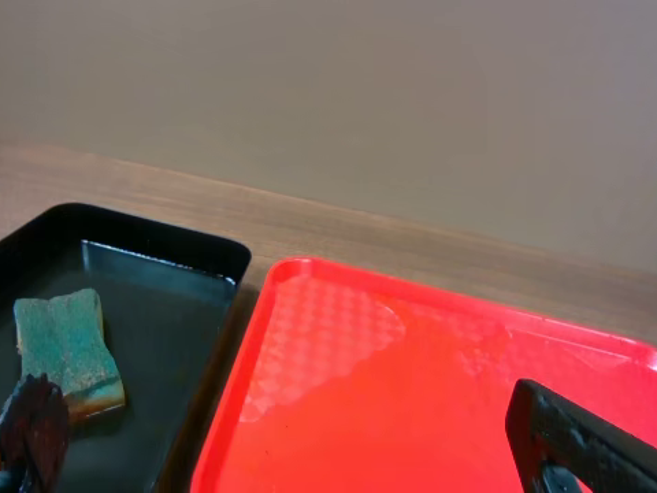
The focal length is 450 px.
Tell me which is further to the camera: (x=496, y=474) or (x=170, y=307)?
(x=170, y=307)

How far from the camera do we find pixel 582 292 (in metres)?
0.571

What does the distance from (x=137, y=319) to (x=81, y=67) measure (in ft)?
1.243

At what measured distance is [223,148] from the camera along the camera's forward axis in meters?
0.583

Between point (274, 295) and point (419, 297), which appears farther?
point (419, 297)

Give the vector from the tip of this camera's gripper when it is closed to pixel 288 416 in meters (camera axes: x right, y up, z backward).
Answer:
(-0.018, -0.080, -0.200)

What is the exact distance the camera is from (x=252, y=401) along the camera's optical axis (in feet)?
0.973

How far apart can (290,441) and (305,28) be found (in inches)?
17.53

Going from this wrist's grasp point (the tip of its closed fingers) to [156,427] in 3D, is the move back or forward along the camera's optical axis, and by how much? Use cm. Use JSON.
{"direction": "forward", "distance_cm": 16.5}

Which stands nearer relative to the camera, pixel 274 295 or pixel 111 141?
pixel 274 295

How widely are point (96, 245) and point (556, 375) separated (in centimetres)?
43.4

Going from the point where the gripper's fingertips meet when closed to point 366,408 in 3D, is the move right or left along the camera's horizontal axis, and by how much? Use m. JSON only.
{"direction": "right", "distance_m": 0.036}

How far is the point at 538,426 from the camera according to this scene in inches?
3.47

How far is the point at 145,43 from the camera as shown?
51.8 cm

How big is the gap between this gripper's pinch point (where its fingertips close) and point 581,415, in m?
0.055

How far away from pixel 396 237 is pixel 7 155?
508 mm

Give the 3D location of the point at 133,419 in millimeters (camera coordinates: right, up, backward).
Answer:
(-119, -106, -260)

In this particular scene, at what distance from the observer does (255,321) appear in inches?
13.59

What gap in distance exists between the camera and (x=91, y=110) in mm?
555

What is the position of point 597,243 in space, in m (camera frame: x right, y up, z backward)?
(0.377, 0.005, -0.659)

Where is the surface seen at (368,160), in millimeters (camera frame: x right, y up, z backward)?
(51, 113, -595)

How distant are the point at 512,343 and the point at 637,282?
0.321 meters

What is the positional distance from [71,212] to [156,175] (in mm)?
205

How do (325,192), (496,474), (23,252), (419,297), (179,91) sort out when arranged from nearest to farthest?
(496,474) → (23,252) → (419,297) → (179,91) → (325,192)

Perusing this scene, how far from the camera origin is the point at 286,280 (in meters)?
0.429

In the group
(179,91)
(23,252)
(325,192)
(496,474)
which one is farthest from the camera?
(325,192)

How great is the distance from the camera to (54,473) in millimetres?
87
